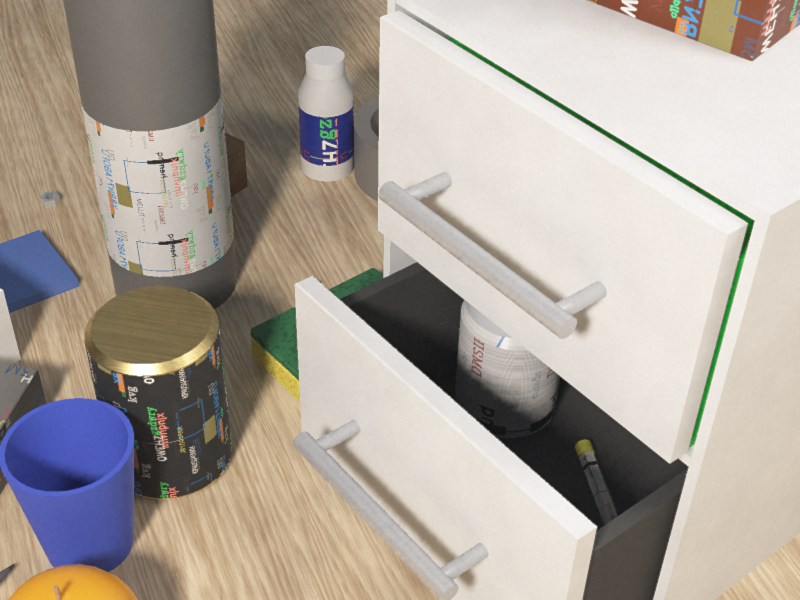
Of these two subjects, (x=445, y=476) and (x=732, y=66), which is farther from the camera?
(x=445, y=476)

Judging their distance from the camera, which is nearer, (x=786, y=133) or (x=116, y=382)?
(x=786, y=133)

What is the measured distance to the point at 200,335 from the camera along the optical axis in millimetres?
653

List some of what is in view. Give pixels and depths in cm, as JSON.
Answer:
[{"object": "bottle", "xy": [326, 116], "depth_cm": 91.8}, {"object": "cup", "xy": [72, 461], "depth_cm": 67.1}]

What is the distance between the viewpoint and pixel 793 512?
666 millimetres

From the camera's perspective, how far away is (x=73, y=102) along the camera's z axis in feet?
3.416

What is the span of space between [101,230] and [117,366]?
29.1 cm

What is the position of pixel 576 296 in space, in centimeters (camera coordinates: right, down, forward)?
(7.7, -0.2, 51.7)

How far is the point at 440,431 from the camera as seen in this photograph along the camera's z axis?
0.578 metres

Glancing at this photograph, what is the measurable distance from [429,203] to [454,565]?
18.2 cm

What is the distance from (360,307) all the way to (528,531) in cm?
18.3

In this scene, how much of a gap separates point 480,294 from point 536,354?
0.145 feet

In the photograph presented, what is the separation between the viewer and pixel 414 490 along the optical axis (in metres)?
0.627

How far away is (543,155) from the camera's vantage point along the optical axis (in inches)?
20.53

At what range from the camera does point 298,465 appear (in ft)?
2.388

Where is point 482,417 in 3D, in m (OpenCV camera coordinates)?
(0.050, 0.072, 0.724)

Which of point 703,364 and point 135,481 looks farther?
point 135,481

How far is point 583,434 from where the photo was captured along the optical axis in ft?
2.429
